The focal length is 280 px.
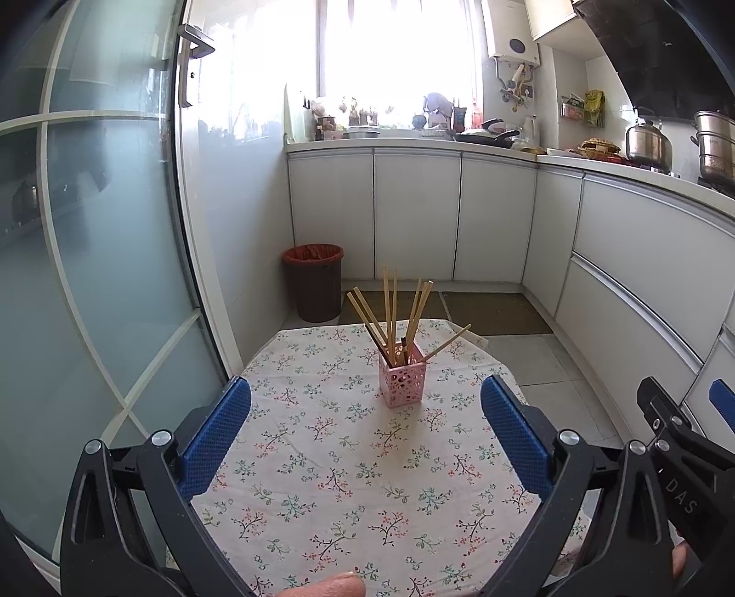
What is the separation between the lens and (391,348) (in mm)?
511

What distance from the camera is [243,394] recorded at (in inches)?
3.99

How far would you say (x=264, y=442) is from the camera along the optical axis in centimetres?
42.8

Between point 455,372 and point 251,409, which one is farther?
point 455,372

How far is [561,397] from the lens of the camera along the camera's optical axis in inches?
30.57

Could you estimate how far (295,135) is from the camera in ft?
3.841

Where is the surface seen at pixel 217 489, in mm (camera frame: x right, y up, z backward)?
(-239, -303, -330)

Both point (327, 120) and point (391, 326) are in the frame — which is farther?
point (327, 120)

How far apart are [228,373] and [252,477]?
0.865ft

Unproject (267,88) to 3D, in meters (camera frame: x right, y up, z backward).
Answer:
(-0.396, 0.841, -0.841)

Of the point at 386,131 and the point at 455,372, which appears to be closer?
the point at 455,372

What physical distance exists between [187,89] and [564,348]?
1.483 metres

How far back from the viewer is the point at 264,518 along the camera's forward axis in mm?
301

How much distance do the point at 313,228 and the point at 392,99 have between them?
42.04 inches

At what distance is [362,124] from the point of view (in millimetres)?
1570

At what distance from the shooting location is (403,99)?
4.953 feet

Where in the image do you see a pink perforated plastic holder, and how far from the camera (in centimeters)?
(402, 380), 48.2 centimeters

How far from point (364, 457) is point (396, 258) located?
42.96 inches
